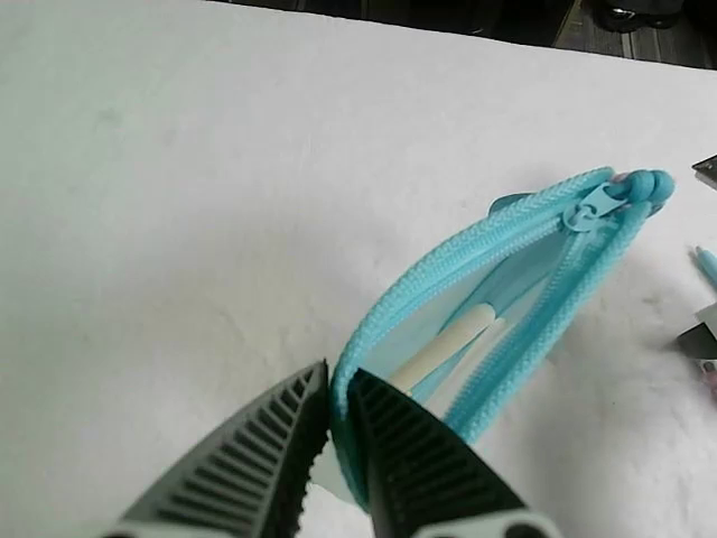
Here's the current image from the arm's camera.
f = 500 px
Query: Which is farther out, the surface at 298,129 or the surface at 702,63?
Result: surface at 702,63
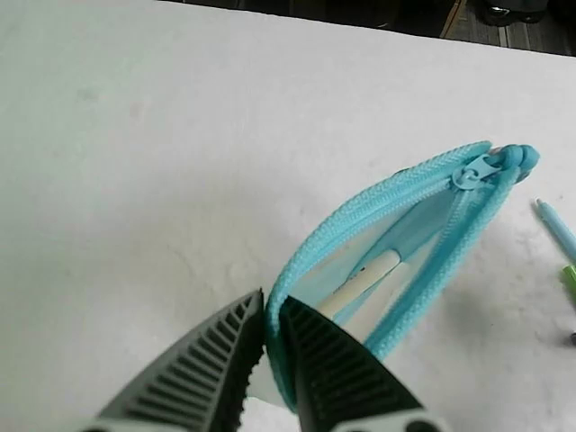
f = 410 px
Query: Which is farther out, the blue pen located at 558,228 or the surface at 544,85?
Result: surface at 544,85
